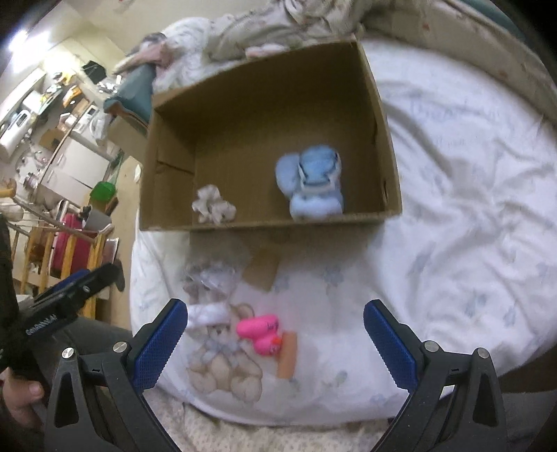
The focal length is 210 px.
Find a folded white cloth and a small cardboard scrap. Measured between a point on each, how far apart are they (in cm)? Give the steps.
Folded white cloth: at (209, 313), depth ~ 23.6 cm
Small cardboard scrap: at (260, 270), depth ~ 25.1 cm
Offset across the image ~ 8.0 cm
Depth offset = 25.1 - 23.6 = 1.5 cm
Total distance = sqrt(offset across the image**2 + depth offset**2) = sqrt(8.0**2 + 1.5**2) = 8.1 cm
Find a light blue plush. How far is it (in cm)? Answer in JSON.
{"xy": [313, 184], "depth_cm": 19.1}
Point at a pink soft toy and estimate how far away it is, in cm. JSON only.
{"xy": [260, 330], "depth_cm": 19.2}
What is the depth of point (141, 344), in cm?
6.6
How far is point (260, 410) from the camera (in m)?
0.196
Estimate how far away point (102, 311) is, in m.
1.164
